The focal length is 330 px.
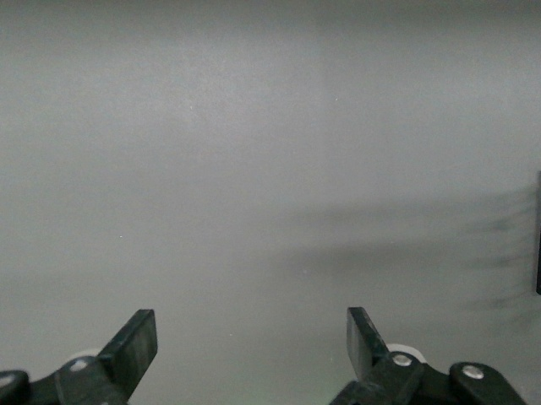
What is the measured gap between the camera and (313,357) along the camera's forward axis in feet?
1.969

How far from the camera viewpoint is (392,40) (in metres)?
0.493

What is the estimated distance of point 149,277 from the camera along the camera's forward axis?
1.874 feet

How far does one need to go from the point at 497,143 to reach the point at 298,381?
0.541 metres

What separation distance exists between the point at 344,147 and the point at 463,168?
0.655 ft

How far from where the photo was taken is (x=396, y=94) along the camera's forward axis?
50.8 centimetres

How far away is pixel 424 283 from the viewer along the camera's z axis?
0.571m

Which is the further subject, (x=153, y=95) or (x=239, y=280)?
(x=239, y=280)

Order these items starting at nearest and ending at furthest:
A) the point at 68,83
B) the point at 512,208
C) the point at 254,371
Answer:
the point at 68,83, the point at 512,208, the point at 254,371

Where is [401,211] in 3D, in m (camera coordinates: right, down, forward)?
(0.214, 0.009, 0.545)

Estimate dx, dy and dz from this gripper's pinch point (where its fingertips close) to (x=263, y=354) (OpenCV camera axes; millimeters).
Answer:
(-8, 212, 436)

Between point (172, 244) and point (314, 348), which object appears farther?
point (314, 348)

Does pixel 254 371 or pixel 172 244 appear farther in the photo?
pixel 254 371

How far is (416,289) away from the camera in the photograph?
0.573 metres

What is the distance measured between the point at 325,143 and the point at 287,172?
77 millimetres

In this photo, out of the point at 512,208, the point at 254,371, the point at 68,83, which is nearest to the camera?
the point at 68,83

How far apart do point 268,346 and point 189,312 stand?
15.6 centimetres

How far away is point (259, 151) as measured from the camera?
0.527 m

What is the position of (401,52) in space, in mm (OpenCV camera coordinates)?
(195, -234, 496)

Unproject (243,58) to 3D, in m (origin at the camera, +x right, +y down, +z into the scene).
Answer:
(-0.046, -0.226, 0.499)

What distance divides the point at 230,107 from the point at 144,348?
43.3cm

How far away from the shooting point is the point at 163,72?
504 millimetres

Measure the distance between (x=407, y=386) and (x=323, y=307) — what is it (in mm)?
507

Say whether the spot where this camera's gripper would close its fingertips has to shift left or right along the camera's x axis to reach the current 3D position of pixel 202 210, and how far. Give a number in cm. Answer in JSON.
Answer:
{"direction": "left", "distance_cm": 10.7}

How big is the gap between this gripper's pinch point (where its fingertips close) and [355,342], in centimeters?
5.4

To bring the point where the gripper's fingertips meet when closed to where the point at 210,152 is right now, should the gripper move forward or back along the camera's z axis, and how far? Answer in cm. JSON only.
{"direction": "forward", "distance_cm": 36.4}

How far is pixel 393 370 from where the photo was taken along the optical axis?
99mm
